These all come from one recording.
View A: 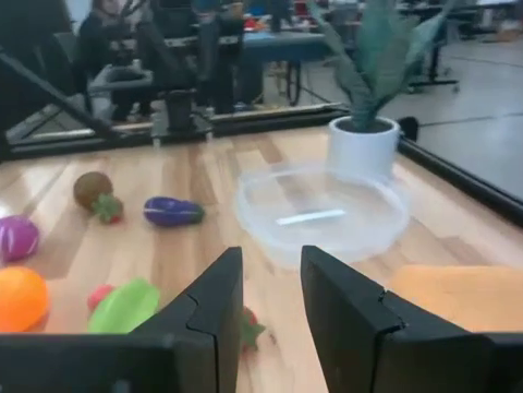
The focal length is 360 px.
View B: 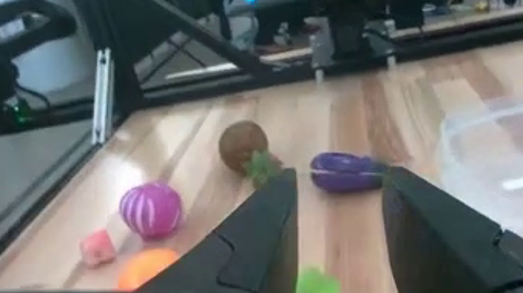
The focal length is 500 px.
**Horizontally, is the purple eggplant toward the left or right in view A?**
Left

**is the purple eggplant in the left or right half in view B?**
Right

